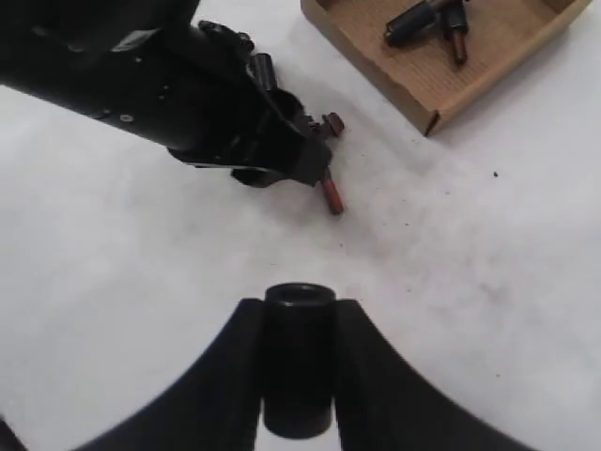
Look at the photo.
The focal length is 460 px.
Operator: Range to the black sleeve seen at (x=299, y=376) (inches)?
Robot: 4.2 inches
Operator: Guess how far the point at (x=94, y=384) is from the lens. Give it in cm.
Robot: 31.6 centimetres
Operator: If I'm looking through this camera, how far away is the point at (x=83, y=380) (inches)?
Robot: 12.5 inches
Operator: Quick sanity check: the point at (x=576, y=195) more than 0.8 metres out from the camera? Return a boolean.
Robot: false
